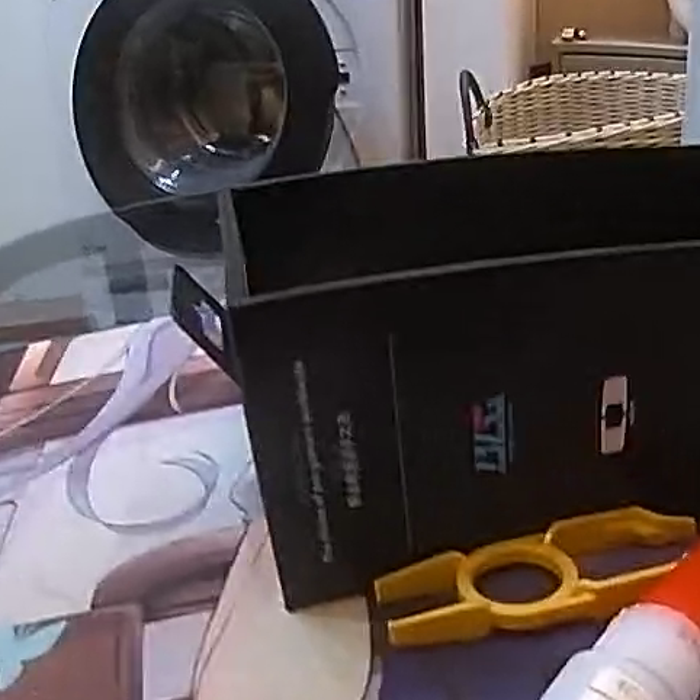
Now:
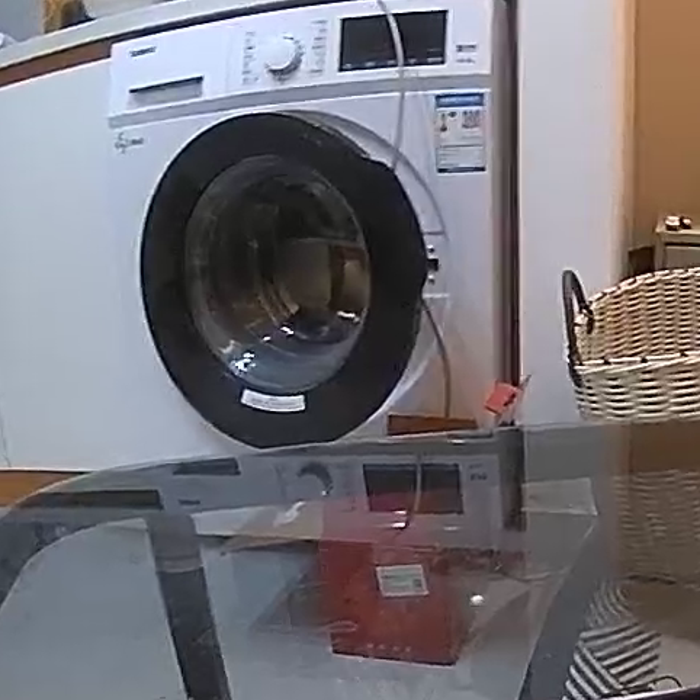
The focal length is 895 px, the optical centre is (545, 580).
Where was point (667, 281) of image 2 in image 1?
[561, 83]
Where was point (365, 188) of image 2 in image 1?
[280, 14]
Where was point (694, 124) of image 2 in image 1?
out of view
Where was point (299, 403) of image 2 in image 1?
hidden
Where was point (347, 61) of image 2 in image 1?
out of view
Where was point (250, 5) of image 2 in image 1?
out of view
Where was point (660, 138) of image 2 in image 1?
out of view
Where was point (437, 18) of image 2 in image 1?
out of view
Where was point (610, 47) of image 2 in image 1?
out of view
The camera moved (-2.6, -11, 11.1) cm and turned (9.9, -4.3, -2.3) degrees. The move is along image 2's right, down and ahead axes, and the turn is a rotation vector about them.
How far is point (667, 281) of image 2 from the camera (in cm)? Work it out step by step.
Same point in image 1: (561, 83)
Lens distortion: too large to triangulate
Depth by eye ≈ 116.9 cm
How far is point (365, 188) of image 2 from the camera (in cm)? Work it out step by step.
Same point in image 1: (280, 14)
Lens distortion: too large to triangulate
Depth by eye ≈ 102.4 cm
